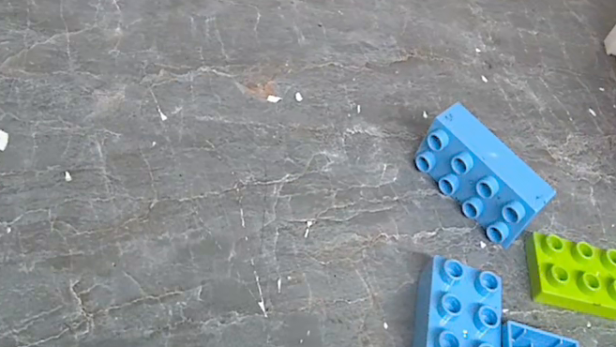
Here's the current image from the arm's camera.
[request] Is the blue lego at (473, 166) narrow enough for the fingers, given they open to 0.06 m?
a: Yes
b: No
[reply] a: Yes
[request] left or right: which way should the blue lego at (473, 166) move to be centred horizontally in the shot?
a: right
b: left
[reply] b: left
